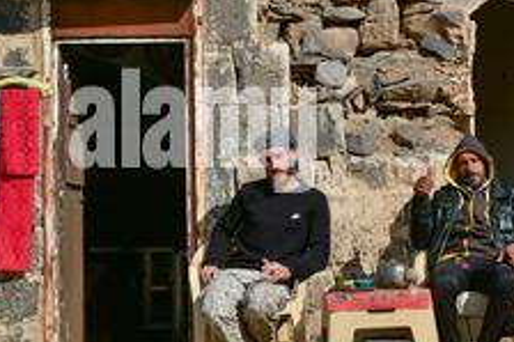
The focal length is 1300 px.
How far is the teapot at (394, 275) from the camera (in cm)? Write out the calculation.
Edges: (375, 274), (408, 274)
Real size ≈ 17.1 cm
Size in the image = 408 − 375 = 33 px
Distance from the camera = focal length × real size ÷ size in the image = 1300 × 17.1 ÷ 33 = 673.6 cm
